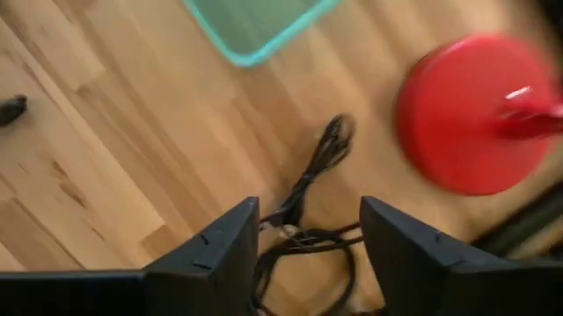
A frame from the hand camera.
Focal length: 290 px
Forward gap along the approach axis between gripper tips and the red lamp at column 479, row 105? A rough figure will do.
Around 16 cm forward.
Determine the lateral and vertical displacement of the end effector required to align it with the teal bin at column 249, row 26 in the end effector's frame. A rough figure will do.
Move the gripper 5 cm left and 8 cm up.
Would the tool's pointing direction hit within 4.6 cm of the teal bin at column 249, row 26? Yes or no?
No.
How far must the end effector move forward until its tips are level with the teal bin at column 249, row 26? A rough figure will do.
That'd be 19 cm.
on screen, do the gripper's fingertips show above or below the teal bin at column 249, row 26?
In the image, the gripper's fingertips are below the teal bin at column 249, row 26.
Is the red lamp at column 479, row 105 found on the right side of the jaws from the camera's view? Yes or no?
Yes.
